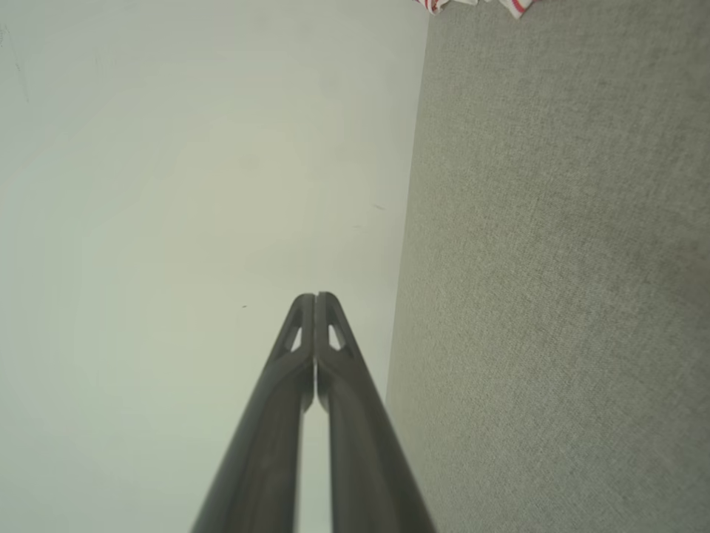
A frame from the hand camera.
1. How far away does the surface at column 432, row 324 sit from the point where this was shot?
0.335 m from the camera.
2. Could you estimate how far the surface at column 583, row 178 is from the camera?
0.166 m.
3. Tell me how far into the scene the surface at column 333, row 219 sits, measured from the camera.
Close to 0.598 m.
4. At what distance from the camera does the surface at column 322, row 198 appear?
Around 0.583 m.
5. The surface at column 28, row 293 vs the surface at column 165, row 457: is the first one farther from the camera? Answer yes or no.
No
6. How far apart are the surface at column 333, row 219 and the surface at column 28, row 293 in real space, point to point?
About 0.504 m, straight-line.
